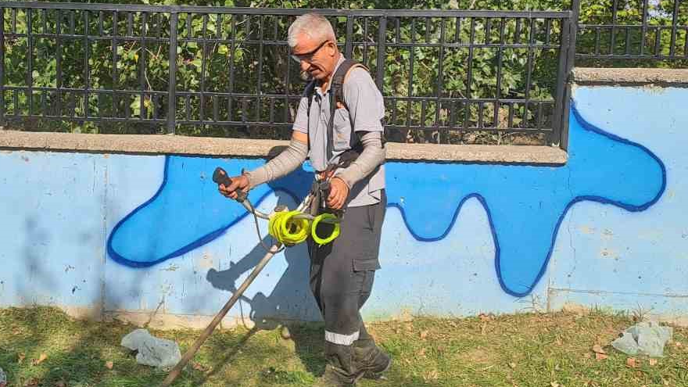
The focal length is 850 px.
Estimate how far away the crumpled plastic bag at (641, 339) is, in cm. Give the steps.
Edges: (614, 339), (667, 343)
Real span ~ 32.8 cm
Span in the image = sqrt((667 - 614)**2 + (343 - 339)**2) = 53 px
Depth = focal length * real span / span in the image = 850 * 32.8 / 53 = 526.0 cm
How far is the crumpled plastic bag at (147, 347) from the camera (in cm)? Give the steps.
Edges: (122, 338), (178, 362)
Real span ~ 38.4 cm
Span in the image = sqrt((178 - 122)**2 + (362 - 338)**2) = 61 px
Depth = focal length * real span / span in the image = 850 * 38.4 / 61 = 535.1 cm
